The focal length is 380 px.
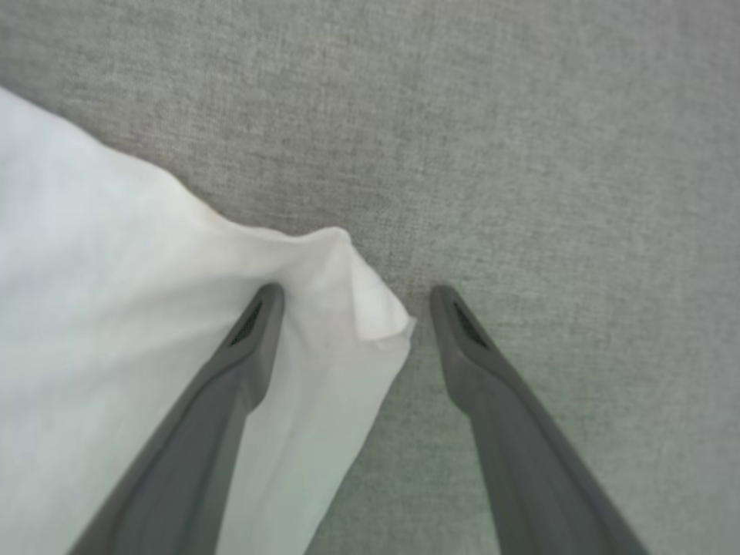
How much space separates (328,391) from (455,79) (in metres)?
0.089

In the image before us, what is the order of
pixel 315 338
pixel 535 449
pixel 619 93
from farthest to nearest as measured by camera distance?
pixel 619 93
pixel 315 338
pixel 535 449

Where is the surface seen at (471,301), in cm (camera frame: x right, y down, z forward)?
(2.8, 0.7, 10.7)

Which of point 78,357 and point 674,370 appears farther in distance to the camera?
point 674,370

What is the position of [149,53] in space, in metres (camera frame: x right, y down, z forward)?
(-0.049, -0.050, 0.079)

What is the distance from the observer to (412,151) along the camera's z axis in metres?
0.098

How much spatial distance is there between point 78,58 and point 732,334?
0.220 m

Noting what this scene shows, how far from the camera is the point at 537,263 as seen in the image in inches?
4.41

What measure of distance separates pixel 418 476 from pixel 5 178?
0.122 m

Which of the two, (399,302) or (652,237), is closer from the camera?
(399,302)

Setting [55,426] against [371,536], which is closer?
[55,426]

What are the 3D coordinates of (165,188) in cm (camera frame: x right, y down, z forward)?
(-4.5, -2.0, 7.9)

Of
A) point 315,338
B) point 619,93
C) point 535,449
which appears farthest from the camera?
point 619,93

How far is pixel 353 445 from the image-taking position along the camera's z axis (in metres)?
0.101

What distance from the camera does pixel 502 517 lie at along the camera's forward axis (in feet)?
0.217

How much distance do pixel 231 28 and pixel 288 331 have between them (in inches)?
2.84

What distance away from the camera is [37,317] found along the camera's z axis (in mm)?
73

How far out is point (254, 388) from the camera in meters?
0.078

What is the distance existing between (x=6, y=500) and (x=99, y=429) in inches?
0.97

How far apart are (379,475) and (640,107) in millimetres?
137

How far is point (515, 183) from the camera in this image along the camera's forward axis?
108 millimetres

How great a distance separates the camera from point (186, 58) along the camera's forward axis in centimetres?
8.2

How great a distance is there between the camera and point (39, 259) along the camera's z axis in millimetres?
72
